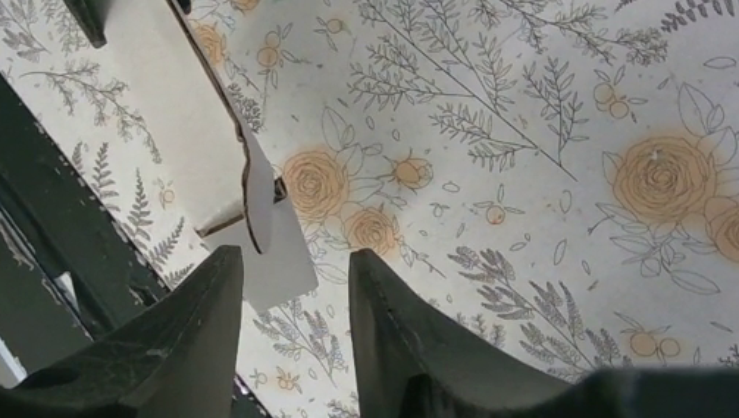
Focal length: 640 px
the spot at (500, 121)/the spot at (132, 104) closer to camera: The spot at (500, 121)
the spot at (235, 396)/the spot at (710, 9) closer to camera: The spot at (710, 9)
the spot at (500, 167) range from camera: 32.7 centimeters
the spot at (398, 68) observed depth: 33.7 centimeters
